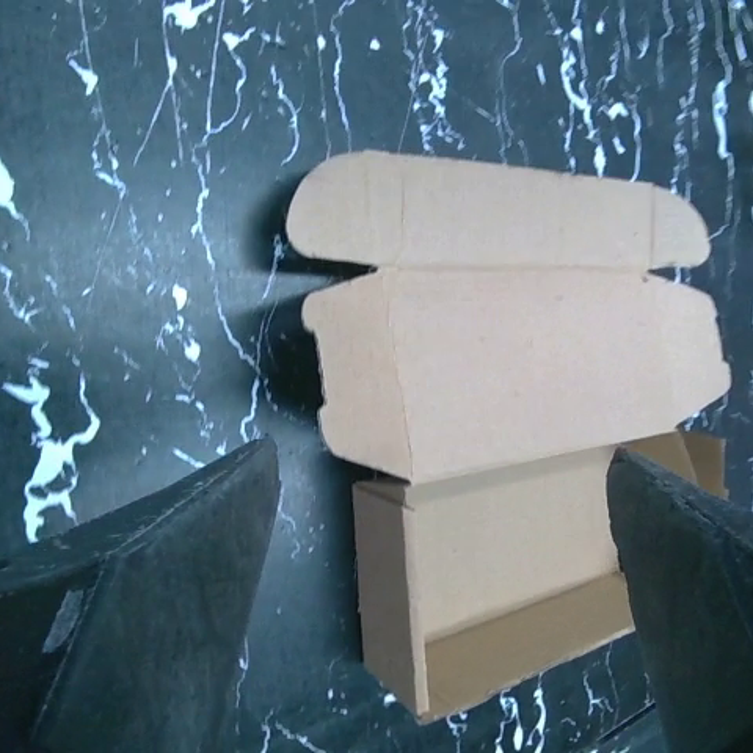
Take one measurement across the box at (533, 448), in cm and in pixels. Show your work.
Actual size ≈ 24.4 cm
Edge pixels: (486, 165), (568, 657)
Apparent size = √((568 − 486)² + (657 − 165)²) = 499 px
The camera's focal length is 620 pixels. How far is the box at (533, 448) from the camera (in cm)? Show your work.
Depth = focal length × actual size / apparent size = 620 × 24.4 / 499 = 30.3 cm
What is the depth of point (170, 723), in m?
0.093
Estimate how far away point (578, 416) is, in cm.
30.3
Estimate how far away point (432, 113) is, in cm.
30.1
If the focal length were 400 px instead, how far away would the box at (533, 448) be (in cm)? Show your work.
Depth = focal length × actual size / apparent size = 400 × 24.4 / 499 = 19.6 cm
